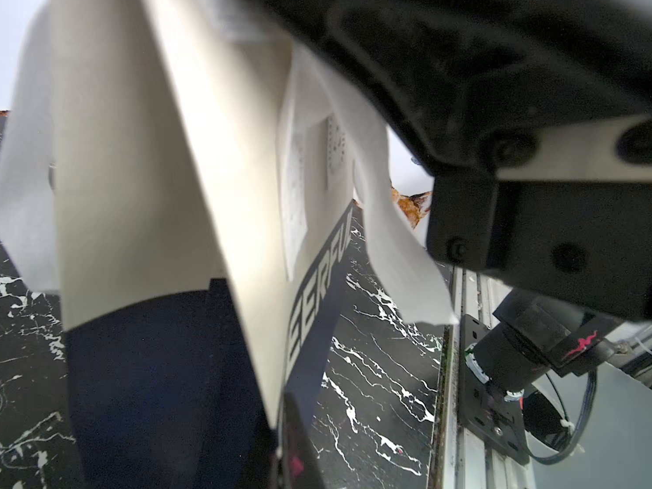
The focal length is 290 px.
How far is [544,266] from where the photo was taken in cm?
7.6

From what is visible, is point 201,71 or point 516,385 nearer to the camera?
point 201,71

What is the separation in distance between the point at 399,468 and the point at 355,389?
0.227ft

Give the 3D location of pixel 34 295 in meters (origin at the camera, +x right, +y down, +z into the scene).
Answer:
(-0.256, 0.042, 0.221)

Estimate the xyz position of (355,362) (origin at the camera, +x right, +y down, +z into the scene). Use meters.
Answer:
(0.030, 0.124, 0.339)

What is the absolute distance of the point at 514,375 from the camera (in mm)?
381

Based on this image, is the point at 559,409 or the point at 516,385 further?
the point at 559,409

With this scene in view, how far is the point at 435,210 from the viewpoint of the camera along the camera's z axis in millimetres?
87

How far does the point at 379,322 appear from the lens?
16.15 inches

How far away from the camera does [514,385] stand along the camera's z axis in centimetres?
38.7

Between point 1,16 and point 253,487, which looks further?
point 1,16

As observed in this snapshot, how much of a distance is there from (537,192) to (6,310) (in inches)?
13.31

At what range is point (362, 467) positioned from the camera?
0.26 metres

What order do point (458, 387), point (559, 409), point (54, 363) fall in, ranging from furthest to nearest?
point (559, 409)
point (458, 387)
point (54, 363)

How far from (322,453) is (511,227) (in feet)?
0.80

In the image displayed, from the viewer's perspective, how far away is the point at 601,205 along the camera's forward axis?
64 mm

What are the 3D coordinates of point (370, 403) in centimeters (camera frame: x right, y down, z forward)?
(4.2, 15.1, 31.0)

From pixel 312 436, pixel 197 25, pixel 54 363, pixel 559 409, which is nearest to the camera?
pixel 197 25

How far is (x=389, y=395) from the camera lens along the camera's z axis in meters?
0.33

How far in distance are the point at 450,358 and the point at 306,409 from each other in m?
0.33

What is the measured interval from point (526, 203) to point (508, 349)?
0.37 m

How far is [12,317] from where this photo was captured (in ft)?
0.66
